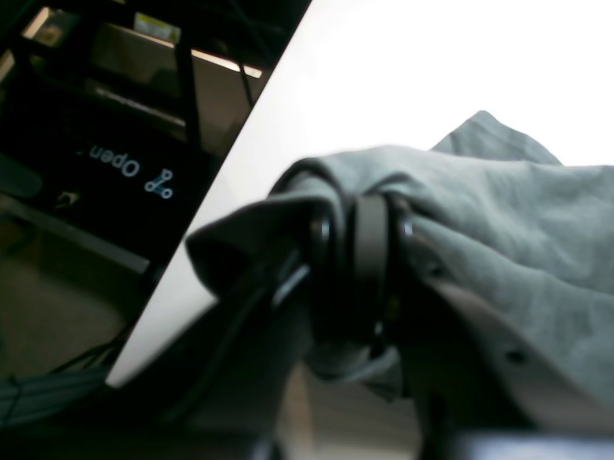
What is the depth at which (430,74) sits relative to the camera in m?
0.335

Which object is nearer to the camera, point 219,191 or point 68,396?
point 219,191

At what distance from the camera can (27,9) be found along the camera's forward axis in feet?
1.618

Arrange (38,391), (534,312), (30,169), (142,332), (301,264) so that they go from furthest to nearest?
1. (30,169)
2. (38,391)
3. (142,332)
4. (534,312)
5. (301,264)

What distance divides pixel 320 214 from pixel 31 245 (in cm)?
144.0

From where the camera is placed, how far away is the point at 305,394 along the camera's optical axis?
278 mm

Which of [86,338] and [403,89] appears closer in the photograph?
[403,89]

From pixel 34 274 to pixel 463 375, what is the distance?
56.81 inches

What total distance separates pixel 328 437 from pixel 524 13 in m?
0.415

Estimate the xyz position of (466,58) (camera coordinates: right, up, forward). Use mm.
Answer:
(150, 161, 333)

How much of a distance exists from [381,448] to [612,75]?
14.50 inches

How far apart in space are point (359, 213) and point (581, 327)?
0.212 metres

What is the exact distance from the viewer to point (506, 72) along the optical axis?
0.320 meters

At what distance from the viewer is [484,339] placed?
0.061m

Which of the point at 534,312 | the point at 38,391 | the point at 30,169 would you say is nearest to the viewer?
the point at 534,312

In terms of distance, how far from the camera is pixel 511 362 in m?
0.057

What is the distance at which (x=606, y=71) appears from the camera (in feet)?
0.983

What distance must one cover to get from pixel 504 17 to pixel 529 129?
0.407 ft

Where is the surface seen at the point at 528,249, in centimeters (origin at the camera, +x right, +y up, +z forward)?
(14.9, -1.3, 23.3)

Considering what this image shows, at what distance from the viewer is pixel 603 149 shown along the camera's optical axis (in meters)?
0.281

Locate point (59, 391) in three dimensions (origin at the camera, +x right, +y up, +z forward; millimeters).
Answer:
(-381, -253, 613)

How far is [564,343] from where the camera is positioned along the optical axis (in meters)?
0.216

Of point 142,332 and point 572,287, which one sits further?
point 142,332
